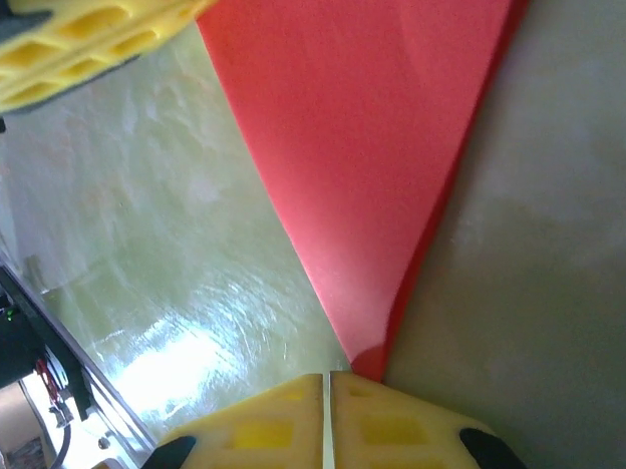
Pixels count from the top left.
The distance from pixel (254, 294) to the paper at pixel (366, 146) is 2 inches.
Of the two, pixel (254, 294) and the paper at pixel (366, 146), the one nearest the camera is the paper at pixel (366, 146).
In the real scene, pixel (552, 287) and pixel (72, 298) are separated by 11 inches, point to point.
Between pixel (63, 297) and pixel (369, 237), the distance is 10 inches.
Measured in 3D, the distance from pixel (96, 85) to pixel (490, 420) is 6 inches.
